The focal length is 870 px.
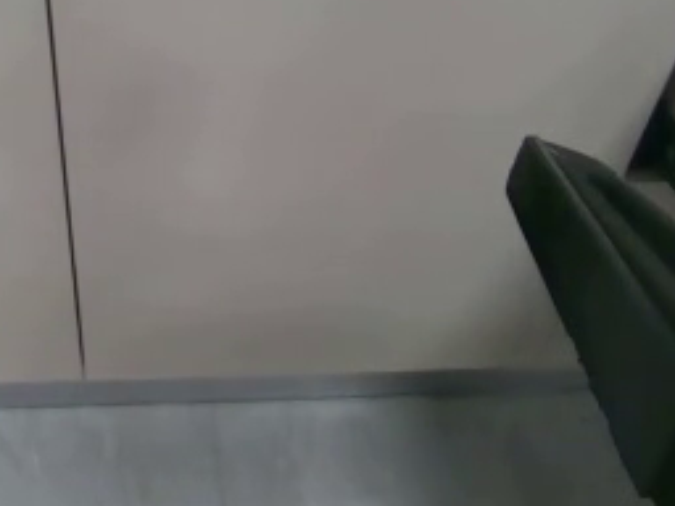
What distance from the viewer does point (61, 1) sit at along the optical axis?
49.3 cm

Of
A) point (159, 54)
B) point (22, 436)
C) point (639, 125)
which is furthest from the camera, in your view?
point (22, 436)

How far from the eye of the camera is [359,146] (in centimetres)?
63.2

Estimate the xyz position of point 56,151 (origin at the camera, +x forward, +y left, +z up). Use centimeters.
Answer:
(57.3, 19.6, 7.2)

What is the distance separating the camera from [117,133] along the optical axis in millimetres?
574

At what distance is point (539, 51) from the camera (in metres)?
0.605

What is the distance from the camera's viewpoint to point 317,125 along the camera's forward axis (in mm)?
609

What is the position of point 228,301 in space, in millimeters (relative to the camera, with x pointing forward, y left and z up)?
(729, 94, -41)

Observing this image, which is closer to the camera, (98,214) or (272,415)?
(98,214)

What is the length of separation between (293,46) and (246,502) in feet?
1.566

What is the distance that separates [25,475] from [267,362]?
0.271m

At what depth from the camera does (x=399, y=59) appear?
1.916 feet

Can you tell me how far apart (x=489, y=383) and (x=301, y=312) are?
298 millimetres

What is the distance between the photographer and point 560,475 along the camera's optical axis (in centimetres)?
92.7

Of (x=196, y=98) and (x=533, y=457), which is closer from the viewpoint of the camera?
(x=196, y=98)

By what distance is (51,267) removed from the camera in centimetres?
65.3

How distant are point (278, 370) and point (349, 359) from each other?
0.066 metres
